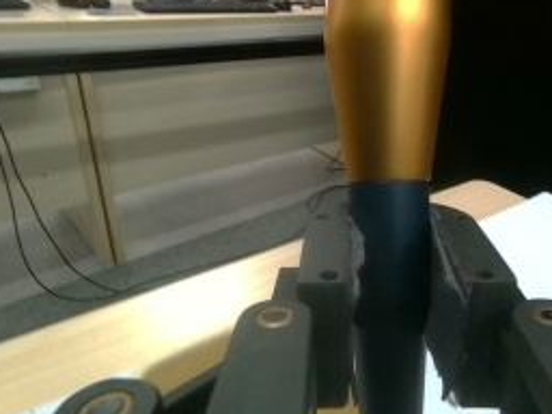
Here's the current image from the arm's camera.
does the spot at x=531, y=242 sit closer to the lens than the spot at x=404, y=281 does
Return a boolean.
=> false
What's the depth of the spot at x=95, y=52 in this frame? Round it.
=> approximately 90 cm
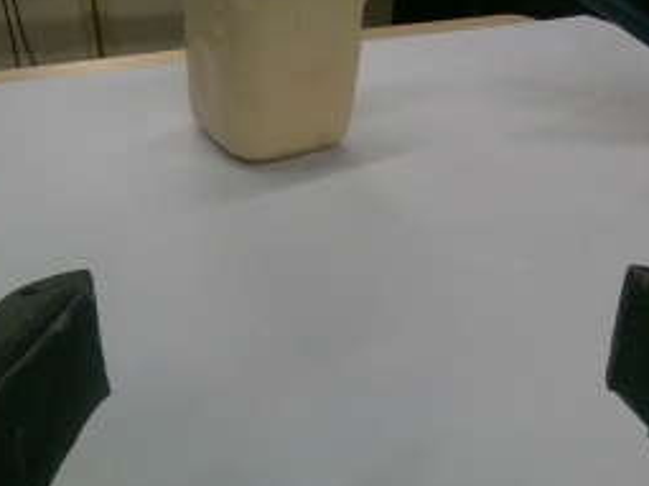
does the spot at x=601, y=187 sit closer to the lens than the spot at x=372, y=281 does
Return a boolean.
=> false
What's the depth of the spot at x=220, y=451 in this frame? Round it.
=> approximately 17 cm
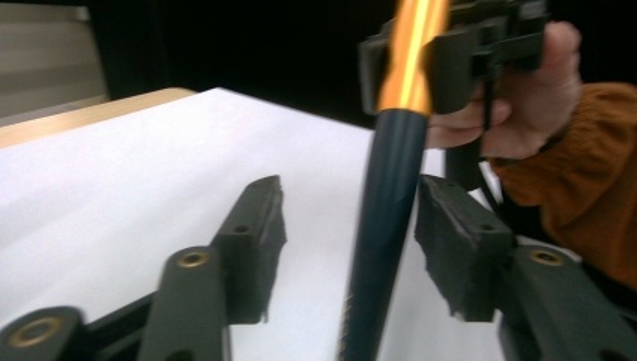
does the spot at x=383, y=145 sit closer to the lens than the spot at x=311, y=200 does
Return a boolean.
=> true
What's the depth of the spot at x=150, y=63 in this frame? Round it.
=> approximately 131 cm
